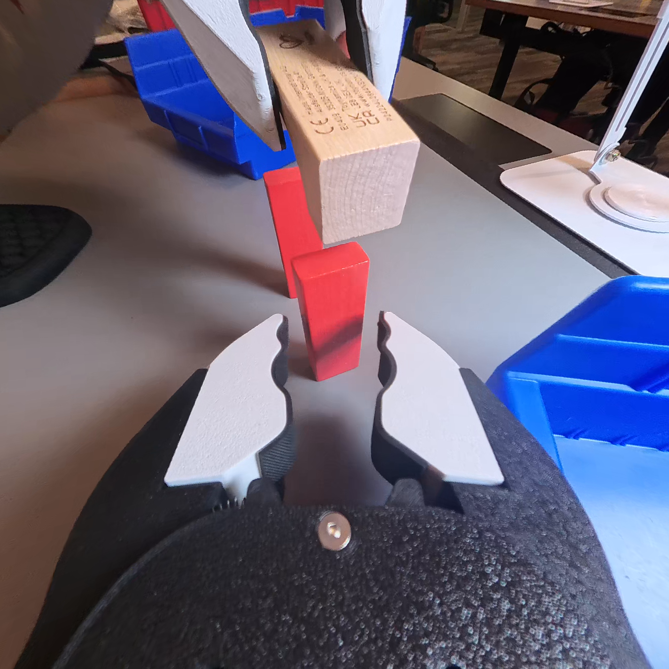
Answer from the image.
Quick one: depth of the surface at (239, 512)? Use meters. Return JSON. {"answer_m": 0.05}
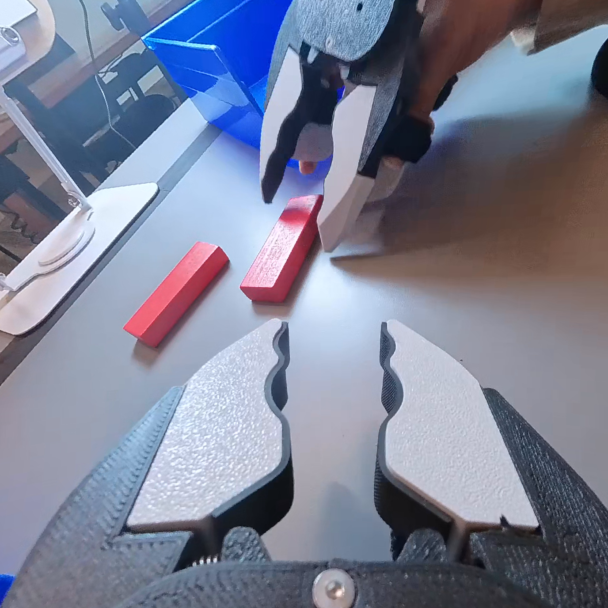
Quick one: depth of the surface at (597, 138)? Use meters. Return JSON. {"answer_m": 0.21}
